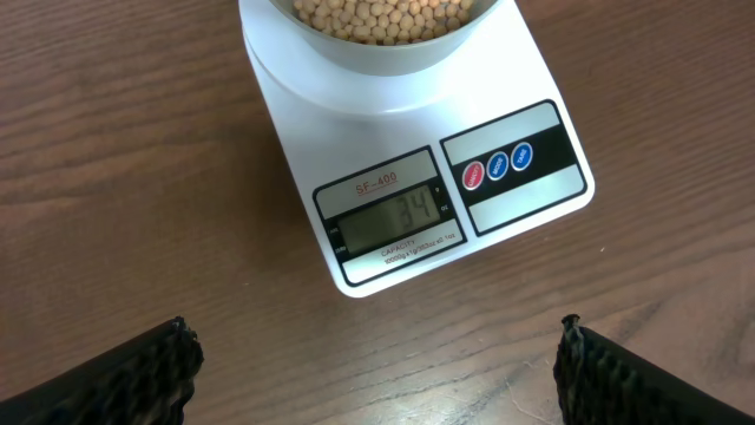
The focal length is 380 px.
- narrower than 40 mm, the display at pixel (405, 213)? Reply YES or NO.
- YES
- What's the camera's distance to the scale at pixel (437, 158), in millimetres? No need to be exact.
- 206 mm
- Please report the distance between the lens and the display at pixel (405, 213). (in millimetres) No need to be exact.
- 204 mm
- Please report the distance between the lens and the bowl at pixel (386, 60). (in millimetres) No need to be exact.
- 172 mm
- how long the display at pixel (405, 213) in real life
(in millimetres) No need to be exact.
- 51 mm
